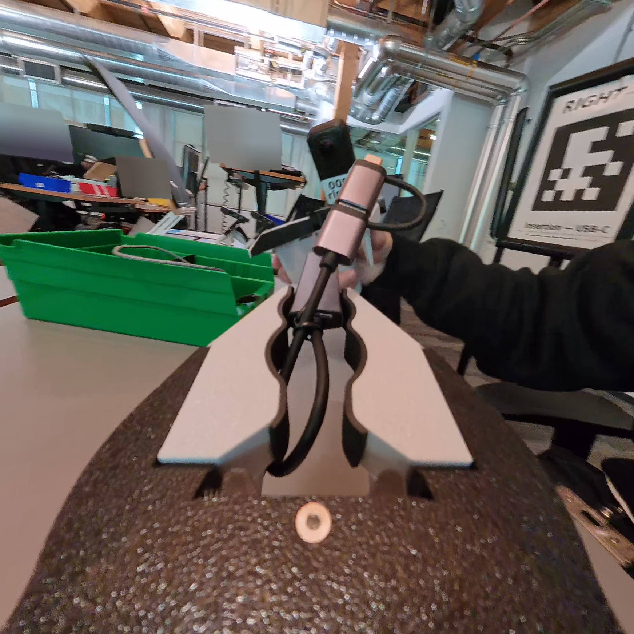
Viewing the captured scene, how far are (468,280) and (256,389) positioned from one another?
0.35 meters

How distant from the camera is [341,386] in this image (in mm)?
329

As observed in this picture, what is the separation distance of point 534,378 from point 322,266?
39.5 cm

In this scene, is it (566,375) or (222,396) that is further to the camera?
(566,375)

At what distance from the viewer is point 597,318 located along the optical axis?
0.32 metres

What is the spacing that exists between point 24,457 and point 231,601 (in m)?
0.24

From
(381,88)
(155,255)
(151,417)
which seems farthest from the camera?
(381,88)

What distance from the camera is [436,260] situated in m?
0.35

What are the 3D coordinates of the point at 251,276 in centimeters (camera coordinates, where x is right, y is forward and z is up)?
(-11.9, 53.0, 7.2)

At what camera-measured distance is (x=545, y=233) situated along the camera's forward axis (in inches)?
23.30

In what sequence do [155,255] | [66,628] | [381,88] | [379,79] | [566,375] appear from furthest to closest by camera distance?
1. [381,88]
2. [379,79]
3. [155,255]
4. [566,375]
5. [66,628]

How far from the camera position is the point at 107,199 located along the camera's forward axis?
2792 mm

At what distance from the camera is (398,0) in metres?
3.27

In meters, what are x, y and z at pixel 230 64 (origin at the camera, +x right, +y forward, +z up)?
(-1.369, 4.677, 3.956)

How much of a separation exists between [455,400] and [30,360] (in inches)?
15.25

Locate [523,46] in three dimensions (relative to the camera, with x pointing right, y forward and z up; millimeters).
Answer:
(2187, 3169, 2863)

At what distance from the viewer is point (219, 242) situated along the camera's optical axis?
130.5cm

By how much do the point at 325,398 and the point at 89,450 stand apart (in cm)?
20.4

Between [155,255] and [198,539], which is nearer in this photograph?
[198,539]

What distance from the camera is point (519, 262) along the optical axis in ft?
9.55

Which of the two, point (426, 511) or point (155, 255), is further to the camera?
point (155, 255)

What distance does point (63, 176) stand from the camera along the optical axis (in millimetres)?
3089

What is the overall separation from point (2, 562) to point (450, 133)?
4506 millimetres
